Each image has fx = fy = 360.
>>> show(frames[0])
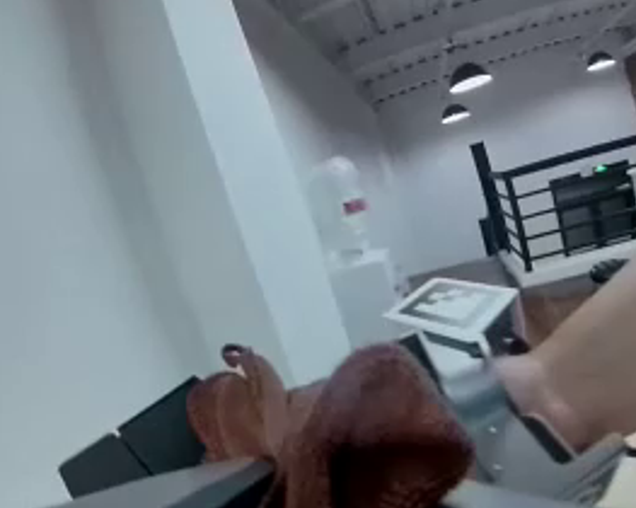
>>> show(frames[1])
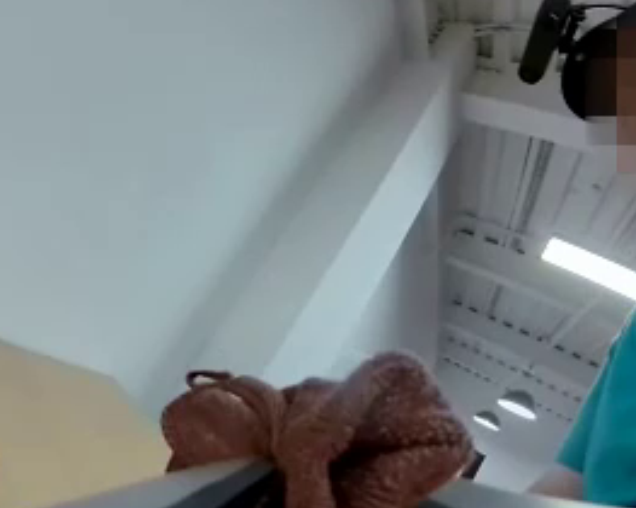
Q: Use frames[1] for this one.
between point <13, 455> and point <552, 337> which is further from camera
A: Point <552, 337>.
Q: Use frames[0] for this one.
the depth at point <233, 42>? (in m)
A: 1.16m.
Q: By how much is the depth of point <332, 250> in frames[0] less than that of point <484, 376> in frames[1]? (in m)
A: 3.13m.
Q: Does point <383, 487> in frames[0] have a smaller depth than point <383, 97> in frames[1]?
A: Yes.
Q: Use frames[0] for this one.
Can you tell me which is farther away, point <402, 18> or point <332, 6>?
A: Point <402, 18>.
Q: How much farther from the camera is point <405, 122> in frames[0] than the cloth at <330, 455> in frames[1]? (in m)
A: 5.28m.
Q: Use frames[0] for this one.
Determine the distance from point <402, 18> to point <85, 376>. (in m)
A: 4.67m.
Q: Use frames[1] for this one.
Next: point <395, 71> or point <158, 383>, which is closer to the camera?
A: Point <158, 383>.
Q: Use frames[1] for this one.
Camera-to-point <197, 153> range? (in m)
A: 0.91m.
